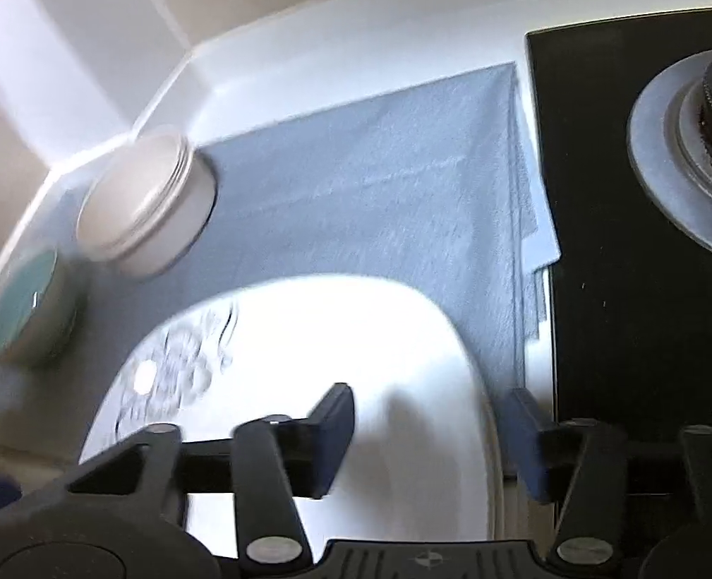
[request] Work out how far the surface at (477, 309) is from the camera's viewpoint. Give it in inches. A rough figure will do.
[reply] 9
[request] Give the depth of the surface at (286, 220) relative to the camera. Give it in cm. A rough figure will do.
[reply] 34
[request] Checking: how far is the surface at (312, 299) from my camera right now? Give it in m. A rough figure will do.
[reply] 0.24
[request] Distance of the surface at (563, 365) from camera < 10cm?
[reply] nope
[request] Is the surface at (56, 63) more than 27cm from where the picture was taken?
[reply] yep
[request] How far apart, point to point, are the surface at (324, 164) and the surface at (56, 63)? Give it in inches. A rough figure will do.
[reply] 11
